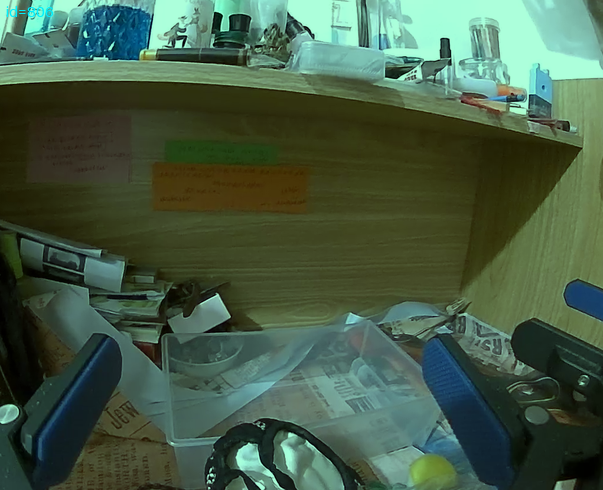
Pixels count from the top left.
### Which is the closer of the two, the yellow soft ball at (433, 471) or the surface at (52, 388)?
the surface at (52, 388)

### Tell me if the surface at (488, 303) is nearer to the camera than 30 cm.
nope

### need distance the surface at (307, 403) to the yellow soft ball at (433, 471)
17.9 cm

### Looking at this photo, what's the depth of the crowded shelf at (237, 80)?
22.8 cm

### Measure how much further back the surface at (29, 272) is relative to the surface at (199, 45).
4.1 cm

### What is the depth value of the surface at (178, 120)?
41.6 cm

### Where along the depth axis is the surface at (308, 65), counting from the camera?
23.1 cm

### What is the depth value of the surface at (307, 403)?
39.6 cm

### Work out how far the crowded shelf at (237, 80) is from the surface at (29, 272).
27.2 cm

